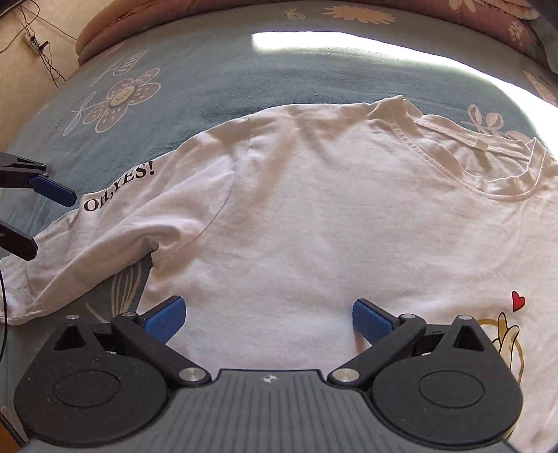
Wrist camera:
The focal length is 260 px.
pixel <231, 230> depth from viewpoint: 18.2 cm
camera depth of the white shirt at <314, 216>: 17.8 cm
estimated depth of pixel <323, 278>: 15.8 cm
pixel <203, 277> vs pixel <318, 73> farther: pixel <318, 73>
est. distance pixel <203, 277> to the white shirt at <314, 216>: 8.6 cm
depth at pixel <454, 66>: 23.6 cm
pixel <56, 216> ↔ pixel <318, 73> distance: 36.0 cm
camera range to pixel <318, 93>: 23.8 cm
